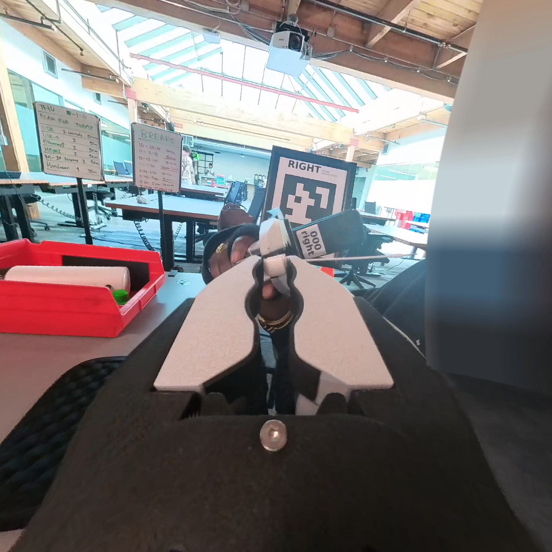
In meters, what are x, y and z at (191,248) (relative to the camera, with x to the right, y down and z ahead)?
(-1.037, -0.332, 2.827)

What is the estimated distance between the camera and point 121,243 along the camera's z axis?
318.9 cm

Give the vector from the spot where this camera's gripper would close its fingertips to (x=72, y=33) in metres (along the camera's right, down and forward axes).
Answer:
(-3.425, -4.075, 3.757)

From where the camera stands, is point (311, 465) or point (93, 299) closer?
point (311, 465)

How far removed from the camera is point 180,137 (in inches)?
51.75

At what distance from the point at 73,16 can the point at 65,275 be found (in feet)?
19.73

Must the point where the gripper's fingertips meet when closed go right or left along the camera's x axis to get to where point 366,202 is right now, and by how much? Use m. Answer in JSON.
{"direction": "right", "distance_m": 1.631}

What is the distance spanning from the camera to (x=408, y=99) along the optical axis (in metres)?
4.72

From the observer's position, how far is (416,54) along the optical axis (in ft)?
11.68

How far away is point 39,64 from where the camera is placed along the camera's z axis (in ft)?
14.29

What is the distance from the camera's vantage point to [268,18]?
313.4 cm

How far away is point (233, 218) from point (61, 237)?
272.4 cm

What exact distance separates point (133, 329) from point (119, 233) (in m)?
3.89

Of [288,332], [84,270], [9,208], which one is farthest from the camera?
[9,208]

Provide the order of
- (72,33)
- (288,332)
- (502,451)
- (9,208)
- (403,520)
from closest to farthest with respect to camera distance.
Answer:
(403,520) < (502,451) < (288,332) < (9,208) < (72,33)

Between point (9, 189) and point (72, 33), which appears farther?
point (72, 33)

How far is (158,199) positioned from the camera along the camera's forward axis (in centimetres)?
141.4

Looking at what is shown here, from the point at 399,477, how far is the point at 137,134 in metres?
1.62

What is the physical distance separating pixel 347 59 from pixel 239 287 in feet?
15.94

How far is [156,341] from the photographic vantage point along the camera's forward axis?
7.6 cm

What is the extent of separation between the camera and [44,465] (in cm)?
21.0

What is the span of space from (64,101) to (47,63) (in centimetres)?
58.5

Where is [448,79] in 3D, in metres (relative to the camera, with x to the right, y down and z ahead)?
(2.877, -3.270, 3.859)

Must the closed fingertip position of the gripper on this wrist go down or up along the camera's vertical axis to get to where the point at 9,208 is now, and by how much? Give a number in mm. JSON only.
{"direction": "up", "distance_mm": 683}

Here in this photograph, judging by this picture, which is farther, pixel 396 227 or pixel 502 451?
pixel 396 227

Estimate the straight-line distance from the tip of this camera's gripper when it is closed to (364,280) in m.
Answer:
2.82

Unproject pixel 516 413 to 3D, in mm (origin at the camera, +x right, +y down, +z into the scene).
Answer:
(194, 111, 187)
